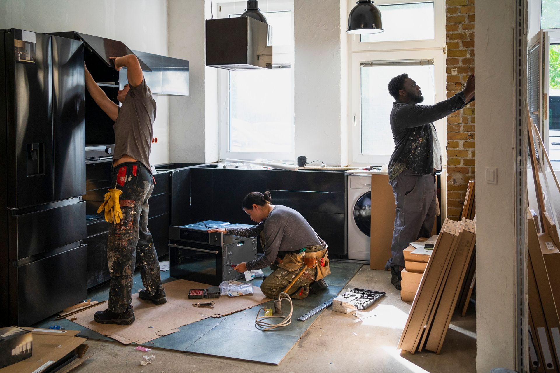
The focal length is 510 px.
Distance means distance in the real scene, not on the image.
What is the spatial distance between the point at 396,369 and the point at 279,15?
163 inches

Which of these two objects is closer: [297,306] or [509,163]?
[509,163]

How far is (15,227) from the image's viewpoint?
9.85 ft

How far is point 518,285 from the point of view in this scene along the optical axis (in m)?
2.24

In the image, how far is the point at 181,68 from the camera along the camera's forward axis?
5250 millimetres

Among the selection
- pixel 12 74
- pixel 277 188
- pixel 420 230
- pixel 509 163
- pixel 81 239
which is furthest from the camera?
pixel 277 188

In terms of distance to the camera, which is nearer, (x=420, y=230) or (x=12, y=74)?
(x=12, y=74)

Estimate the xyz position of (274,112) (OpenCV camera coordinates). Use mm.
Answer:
(-57, -836, 5723)

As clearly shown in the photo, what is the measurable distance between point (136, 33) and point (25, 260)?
2.86m

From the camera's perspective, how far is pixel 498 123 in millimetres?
2260

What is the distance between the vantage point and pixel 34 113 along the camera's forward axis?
3053 mm

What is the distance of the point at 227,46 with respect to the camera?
4125 mm

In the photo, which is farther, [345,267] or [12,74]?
[345,267]

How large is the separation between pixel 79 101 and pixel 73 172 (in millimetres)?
471

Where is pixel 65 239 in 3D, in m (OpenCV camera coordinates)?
(-1.41, 0.35, 3.36)

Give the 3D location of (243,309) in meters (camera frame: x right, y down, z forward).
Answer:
(-0.26, 0.85, 3.55)

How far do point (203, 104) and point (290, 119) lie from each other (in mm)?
978

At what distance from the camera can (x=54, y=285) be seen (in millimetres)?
3285

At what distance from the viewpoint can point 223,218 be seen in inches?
207

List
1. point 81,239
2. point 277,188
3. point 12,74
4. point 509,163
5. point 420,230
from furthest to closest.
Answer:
point 277,188, point 420,230, point 81,239, point 12,74, point 509,163

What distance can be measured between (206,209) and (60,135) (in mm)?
2229

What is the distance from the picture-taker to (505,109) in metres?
2.23

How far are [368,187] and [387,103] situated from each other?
1.09 metres
